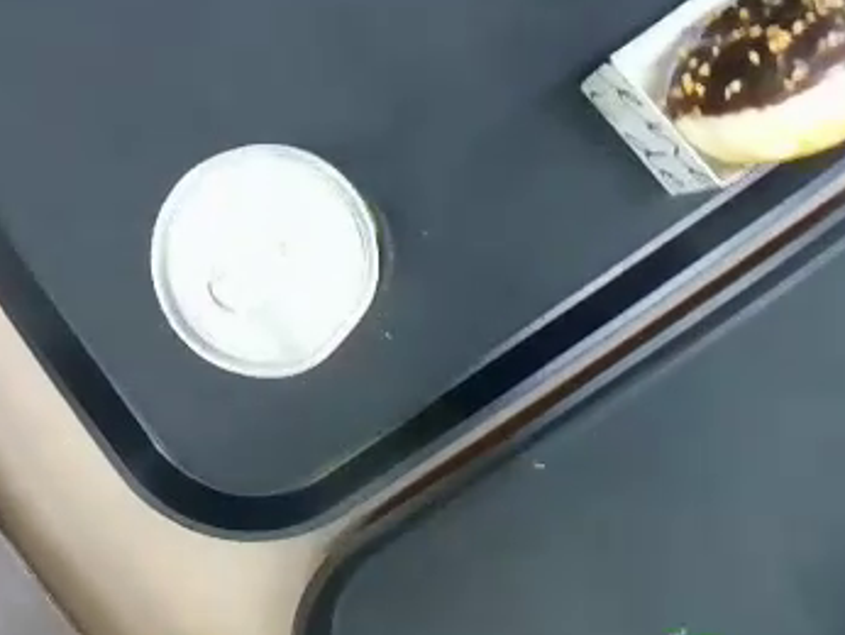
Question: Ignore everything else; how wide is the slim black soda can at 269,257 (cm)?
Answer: Something like 5.2 centimeters.

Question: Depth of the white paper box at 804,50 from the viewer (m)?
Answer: Around 0.206 meters.

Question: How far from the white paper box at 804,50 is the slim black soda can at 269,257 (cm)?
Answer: They're about 15.2 centimeters apart.

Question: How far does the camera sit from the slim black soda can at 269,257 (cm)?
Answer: Its depth is about 19.4 centimeters.

